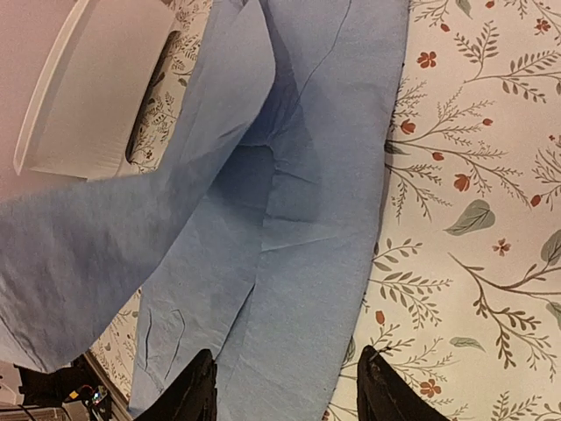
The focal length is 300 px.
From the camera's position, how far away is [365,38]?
209 millimetres

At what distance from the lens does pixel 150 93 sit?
42.8 centimetres

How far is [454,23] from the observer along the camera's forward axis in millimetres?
180

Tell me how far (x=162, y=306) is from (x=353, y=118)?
0.278 meters

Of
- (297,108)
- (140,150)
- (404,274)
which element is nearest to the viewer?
(404,274)

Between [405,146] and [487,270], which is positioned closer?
[487,270]

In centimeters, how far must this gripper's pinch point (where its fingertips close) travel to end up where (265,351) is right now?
14.3

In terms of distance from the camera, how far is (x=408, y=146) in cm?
19.4

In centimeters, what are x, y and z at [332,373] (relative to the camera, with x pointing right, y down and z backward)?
(3.6, 11.7, -18.9)

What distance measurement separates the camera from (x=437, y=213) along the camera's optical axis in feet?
0.579

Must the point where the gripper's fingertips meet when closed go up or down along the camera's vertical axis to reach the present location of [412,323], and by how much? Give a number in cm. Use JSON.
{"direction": "down", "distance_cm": 2.2}

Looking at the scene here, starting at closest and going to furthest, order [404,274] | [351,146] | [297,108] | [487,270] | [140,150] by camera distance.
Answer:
[487,270], [404,274], [351,146], [297,108], [140,150]

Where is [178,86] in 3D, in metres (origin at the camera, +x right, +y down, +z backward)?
(-0.145, -0.172, -0.378)

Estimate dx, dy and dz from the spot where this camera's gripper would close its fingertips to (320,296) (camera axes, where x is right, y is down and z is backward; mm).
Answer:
(26, 9, -111)

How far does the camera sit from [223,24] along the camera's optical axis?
0.320 meters

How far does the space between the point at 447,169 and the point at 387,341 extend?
0.122 metres

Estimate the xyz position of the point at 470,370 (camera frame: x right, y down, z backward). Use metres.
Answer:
(0.119, 0.102, -0.144)

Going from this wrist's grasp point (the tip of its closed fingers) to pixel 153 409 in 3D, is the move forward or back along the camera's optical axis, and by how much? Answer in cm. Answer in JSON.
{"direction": "back", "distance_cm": 3.6}

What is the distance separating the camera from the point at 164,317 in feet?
1.002

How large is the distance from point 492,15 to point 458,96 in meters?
0.088

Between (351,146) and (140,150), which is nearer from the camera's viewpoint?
(351,146)

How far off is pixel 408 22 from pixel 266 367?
0.311 m

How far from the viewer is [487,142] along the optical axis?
16.2 centimetres

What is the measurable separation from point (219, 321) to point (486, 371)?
0.719 feet

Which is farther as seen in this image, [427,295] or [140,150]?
[140,150]

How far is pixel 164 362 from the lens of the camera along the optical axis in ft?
0.957

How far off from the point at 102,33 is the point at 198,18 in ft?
0.514
